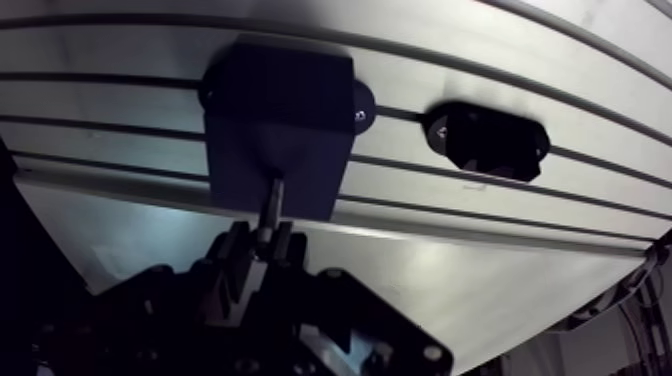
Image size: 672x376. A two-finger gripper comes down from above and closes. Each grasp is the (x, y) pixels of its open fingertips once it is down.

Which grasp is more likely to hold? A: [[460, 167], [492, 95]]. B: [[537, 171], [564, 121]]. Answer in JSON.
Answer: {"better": "A", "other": "slips"}

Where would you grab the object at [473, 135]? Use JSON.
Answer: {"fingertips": [[442, 174], [473, 96]]}

